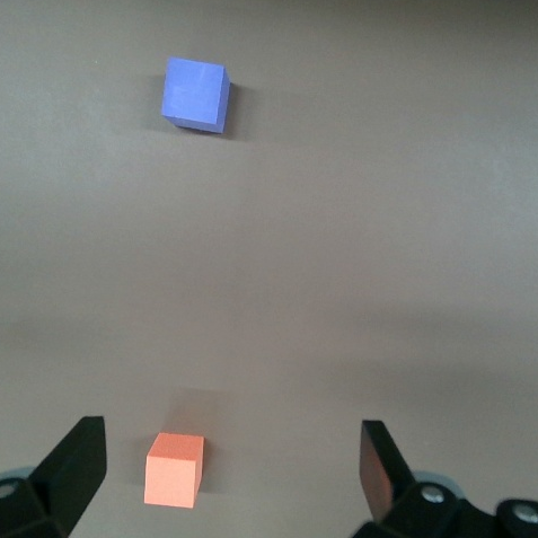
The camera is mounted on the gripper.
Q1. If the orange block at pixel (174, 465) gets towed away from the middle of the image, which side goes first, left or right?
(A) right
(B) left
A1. (B)

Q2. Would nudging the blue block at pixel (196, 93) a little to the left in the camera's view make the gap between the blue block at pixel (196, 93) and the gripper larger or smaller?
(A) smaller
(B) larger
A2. (B)

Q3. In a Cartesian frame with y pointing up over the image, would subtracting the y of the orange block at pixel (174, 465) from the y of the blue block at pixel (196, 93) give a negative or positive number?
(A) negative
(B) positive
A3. (B)

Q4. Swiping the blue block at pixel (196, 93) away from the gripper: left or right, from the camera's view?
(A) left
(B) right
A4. (A)

